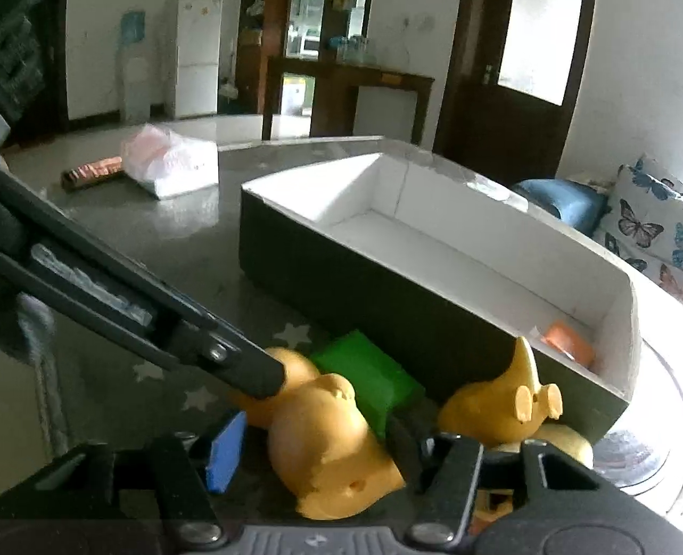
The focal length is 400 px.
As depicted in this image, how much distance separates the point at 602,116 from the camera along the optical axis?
148.0 cm

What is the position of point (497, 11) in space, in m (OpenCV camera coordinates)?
(0.928, -1.620, 1.853)

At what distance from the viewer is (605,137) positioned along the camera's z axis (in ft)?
4.905

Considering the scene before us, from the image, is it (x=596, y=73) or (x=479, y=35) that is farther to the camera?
(x=479, y=35)

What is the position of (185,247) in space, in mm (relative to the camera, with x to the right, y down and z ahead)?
(-142, -30, 343)

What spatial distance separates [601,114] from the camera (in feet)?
4.859

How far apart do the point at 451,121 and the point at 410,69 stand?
435 mm

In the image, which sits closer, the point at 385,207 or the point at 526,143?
the point at 385,207

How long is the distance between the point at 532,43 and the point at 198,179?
2268 mm

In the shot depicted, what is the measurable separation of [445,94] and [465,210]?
2200 mm

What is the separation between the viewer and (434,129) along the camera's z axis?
2369 millimetres

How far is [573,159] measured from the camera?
5.500ft

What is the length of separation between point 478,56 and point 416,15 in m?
0.468

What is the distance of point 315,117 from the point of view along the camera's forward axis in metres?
2.819

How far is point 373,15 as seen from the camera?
224.9 centimetres

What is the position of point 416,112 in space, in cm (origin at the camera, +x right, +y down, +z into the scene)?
(48.0, -106.7, 236.2)

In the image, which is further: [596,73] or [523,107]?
[523,107]

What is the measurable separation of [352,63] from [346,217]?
92.72 inches

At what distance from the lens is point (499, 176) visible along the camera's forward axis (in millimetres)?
2133

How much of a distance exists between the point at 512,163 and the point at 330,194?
2.029 meters

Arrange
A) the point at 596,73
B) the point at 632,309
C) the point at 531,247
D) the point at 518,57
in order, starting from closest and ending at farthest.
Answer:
the point at 632,309
the point at 531,247
the point at 596,73
the point at 518,57

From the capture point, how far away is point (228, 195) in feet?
1.481

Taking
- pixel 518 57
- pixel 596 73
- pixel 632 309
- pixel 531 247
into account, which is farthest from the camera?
pixel 518 57
